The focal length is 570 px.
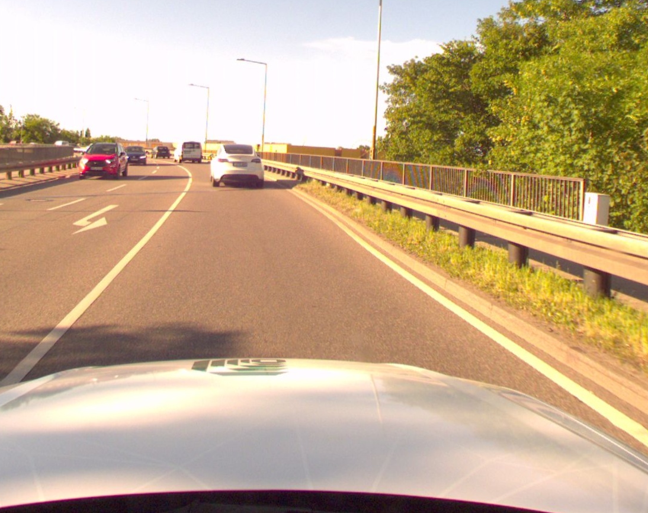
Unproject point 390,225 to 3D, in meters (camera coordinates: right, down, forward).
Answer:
(1.04, -0.55, 9.95)

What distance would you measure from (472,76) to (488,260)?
51.7 ft

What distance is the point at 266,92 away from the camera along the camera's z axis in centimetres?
4745

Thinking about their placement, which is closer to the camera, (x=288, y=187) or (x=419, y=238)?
(x=419, y=238)

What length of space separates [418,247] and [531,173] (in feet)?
21.3

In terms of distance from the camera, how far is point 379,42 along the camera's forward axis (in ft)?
78.2

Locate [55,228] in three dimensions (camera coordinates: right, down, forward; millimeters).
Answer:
(-5001, -446, 10152)

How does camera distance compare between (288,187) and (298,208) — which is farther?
(288,187)

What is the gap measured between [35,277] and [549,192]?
9.18 meters

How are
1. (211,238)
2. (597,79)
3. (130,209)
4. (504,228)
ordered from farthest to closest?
(130,209)
(597,79)
(211,238)
(504,228)

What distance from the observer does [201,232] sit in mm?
10022

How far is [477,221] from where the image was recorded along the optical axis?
7055mm

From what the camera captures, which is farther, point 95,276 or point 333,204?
point 333,204

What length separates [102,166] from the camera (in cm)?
2391

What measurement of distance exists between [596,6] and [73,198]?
21.8 meters

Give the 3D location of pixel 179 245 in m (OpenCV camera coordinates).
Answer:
(-2.22, -0.14, 8.67)

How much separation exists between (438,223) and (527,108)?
4280mm

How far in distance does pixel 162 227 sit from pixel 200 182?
41.1 ft

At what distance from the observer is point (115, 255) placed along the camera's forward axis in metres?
7.81

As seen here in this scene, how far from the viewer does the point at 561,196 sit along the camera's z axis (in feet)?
36.7

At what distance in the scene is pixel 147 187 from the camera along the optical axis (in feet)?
64.9

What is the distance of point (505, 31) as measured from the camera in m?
21.7

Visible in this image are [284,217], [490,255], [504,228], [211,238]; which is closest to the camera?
[504,228]
